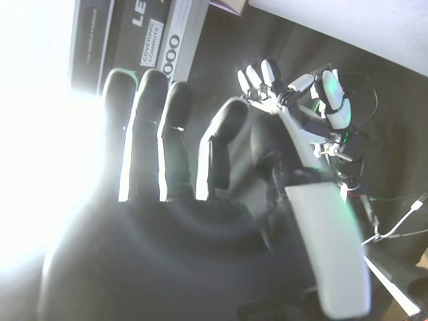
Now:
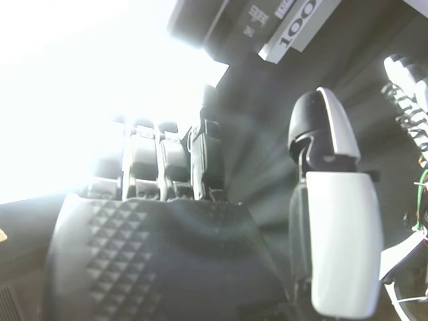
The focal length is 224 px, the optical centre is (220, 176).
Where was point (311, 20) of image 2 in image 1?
[179, 60]
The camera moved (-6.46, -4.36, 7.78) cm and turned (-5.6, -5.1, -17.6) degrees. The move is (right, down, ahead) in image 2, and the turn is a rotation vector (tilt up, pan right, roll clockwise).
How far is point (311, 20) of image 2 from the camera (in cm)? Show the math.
Match in image 1: (179, 60)
Lens distortion: too large to triangulate
Depth ≈ 21.5 cm
